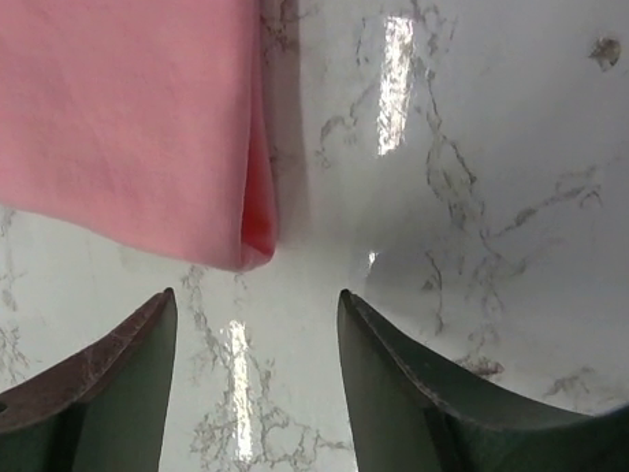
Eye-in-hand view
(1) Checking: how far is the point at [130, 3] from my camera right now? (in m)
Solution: 0.141
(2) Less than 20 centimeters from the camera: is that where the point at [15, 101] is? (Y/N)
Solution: Y
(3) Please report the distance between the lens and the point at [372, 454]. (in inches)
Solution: 4.2
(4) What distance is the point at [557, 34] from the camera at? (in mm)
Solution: 111
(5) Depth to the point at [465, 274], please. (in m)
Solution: 0.140
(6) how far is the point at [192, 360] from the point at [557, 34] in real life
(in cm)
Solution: 16.7
